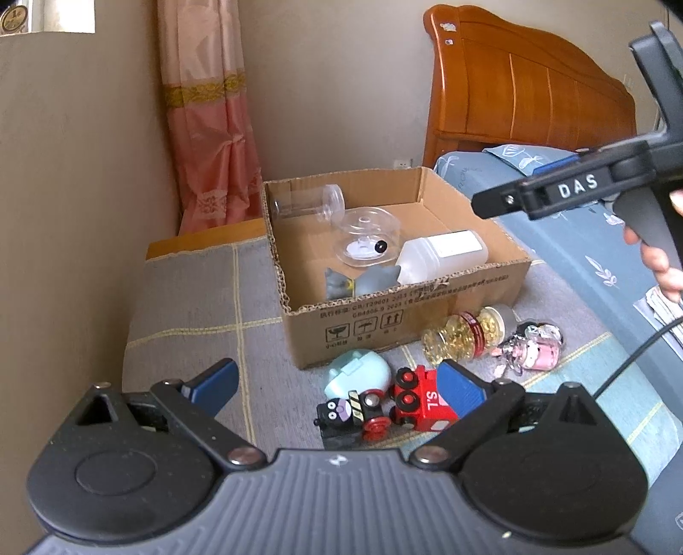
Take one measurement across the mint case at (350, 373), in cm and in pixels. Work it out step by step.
Actual size ≈ 5.3 cm
Edges: (326, 378), (389, 366)
Size in pixels = √((389 − 326)² + (378 − 366)²) = 64 px
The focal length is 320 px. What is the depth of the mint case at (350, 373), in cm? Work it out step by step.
Distance from the camera = focal length × actual size ÷ size in pixels = 320 × 5.3 ÷ 64 = 26.5 cm
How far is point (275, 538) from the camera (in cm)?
3.5
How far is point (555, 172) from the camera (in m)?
0.115
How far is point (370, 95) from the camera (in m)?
1.047
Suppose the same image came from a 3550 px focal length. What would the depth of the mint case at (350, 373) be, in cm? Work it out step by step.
Distance from the camera = focal length × actual size ÷ size in pixels = 3550 × 5.3 ÷ 64 = 294.0 cm
